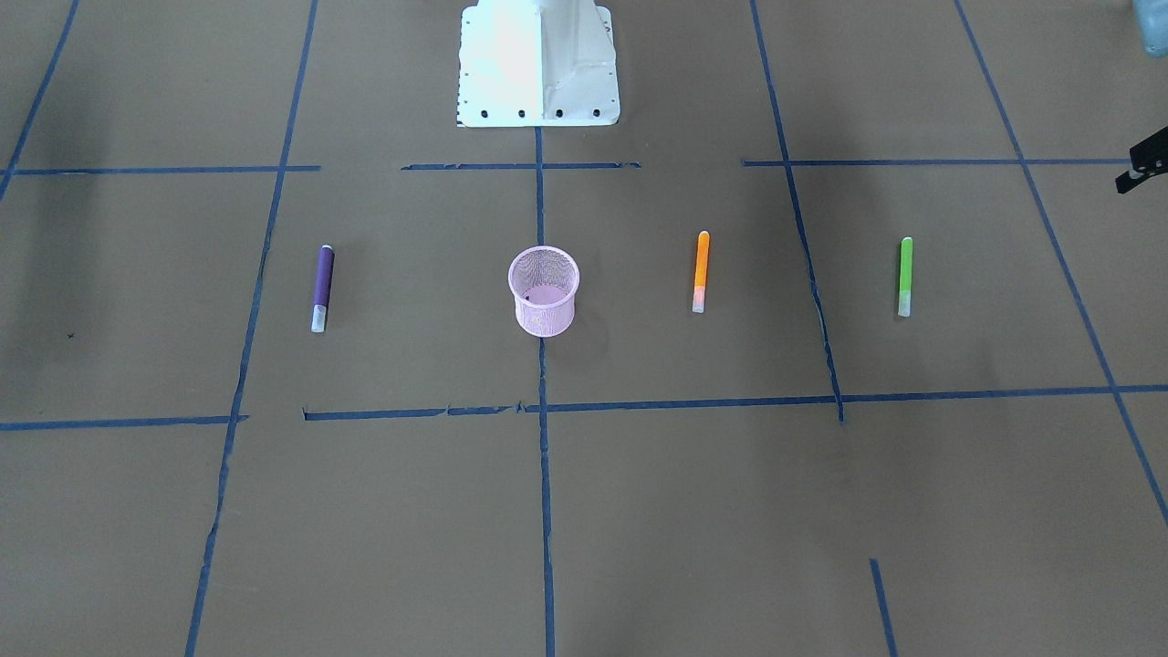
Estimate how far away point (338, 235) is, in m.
0.925
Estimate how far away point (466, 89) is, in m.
1.042
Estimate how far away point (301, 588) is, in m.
0.732
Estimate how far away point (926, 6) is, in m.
1.189
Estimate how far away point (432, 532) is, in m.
0.765
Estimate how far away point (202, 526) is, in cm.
75.7
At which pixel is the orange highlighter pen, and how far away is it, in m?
(702, 272), 0.921 m
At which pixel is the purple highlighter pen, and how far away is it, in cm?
(326, 262), 90.1 cm
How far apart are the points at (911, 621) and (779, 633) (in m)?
0.162
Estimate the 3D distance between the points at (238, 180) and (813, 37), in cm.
100.0
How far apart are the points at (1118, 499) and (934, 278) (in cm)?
36.4
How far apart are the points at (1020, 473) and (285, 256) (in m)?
1.051
